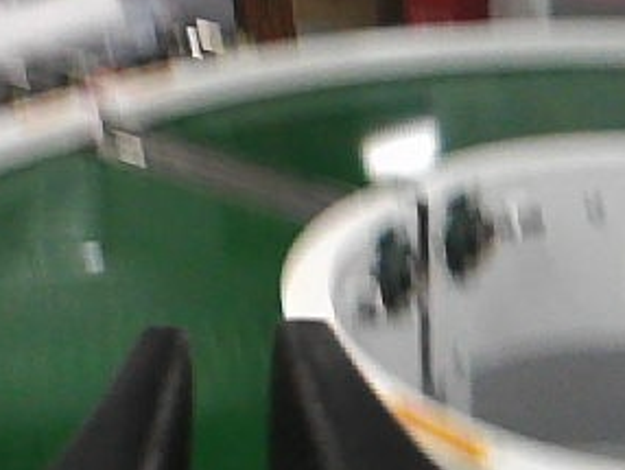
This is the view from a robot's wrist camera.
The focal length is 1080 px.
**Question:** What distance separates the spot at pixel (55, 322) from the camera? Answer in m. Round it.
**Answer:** 0.9 m

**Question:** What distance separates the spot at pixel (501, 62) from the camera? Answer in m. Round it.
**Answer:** 1.7 m

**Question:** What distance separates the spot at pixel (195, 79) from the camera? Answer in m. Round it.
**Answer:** 1.5 m

